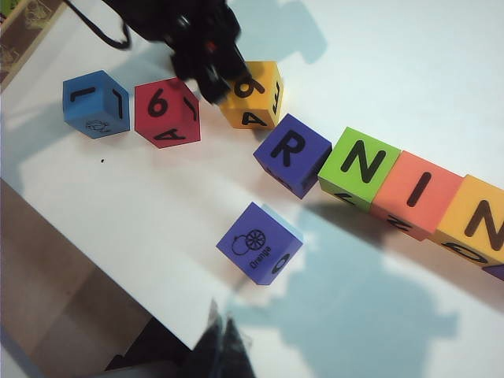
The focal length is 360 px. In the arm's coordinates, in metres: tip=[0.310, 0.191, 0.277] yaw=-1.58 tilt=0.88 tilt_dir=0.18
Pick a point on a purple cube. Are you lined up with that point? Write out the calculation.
Purple cube: at (293, 153)
Where the gripper would land if lowered vertically: (312, 310)
Offset right in the picture: about -0.007 m
Offset up in the picture: about 0.136 m
Picture right, in the arm's axes = (cos(yaw), sin(yaw)) = (cos(-1.58), sin(-1.58)) = (-0.009, -1.000)
Picture up, in the arm's axes = (-sin(yaw), cos(yaw)) = (1.000, -0.009)
Move = offset right * picture right + offset up * picture up = -0.007 * (-0.009, -1.000) + 0.136 * (1.000, -0.009) = (0.136, 0.006) m
New position = tip + move = (0.310, 0.191) + (0.136, 0.006) = (0.446, 0.197) m
Length of the move = sqrt(0.136^2 + 0.006^2) = 0.136 m
Lined up (within 0.02 m)? 0.136 >= 0.02, so no
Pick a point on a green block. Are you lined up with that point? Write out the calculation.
Green block: at (359, 163)
Where the gripper would land if lowered vertically: (312, 310)
Offset right in the picture: about 0.050 m
Offset up in the picture: about 0.122 m
Picture right, in the arm's axes = (cos(yaw), sin(yaw)) = (cos(-1.58), sin(-1.58)) = (-0.009, -1.000)
Picture up, in the arm's axes = (-sin(yaw), cos(yaw)) = (1.000, -0.009)
Move = offset right * picture right + offset up * picture up = 0.050 * (-0.009, -1.000) + 0.122 * (1.000, -0.009) = (0.122, -0.051) m
New position = tip + move = (0.310, 0.191) + (0.122, -0.051) = (0.432, 0.140) m
Length of the move = sqrt(0.122^2 + (-0.051)^2) = 0.132 m
Lined up (within 0.02 m)? 0.132 >= 0.02, so no
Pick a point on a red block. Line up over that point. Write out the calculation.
Red block: at (167, 108)
Where the gripper would land if lowered vertically: (312, 310)
Offset right in the picture: about -0.137 m
Offset up in the picture: about 0.197 m
Picture right, in the arm's axes = (cos(yaw), sin(yaw)) = (cos(-1.58), sin(-1.58)) = (-0.009, -1.000)
Picture up, in the arm's axes = (-sin(yaw), cos(yaw)) = (1.000, -0.009)
Move = offset right * picture right + offset up * picture up = -0.137 * (-0.009, -1.000) + 0.197 * (1.000, -0.009) = (0.198, 0.135) m
New position = tip + move = (0.310, 0.191) + (0.198, 0.135) = (0.508, 0.326) m
Length of the move = sqrt(0.198^2 + 0.135^2) = 0.240 m
Lined up before moving (within 0.02 m)? 0.240 >= 0.02, so no
